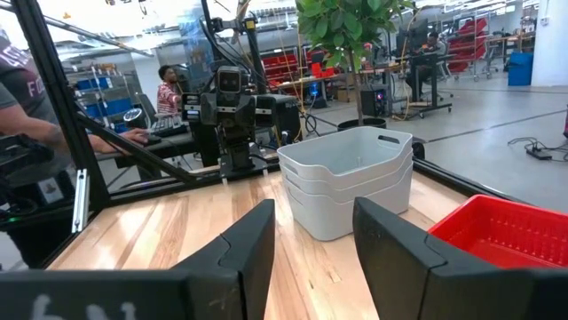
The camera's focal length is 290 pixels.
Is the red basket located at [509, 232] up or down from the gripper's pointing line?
down

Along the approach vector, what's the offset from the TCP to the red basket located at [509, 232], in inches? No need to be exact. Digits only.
7

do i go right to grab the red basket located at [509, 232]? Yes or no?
Yes

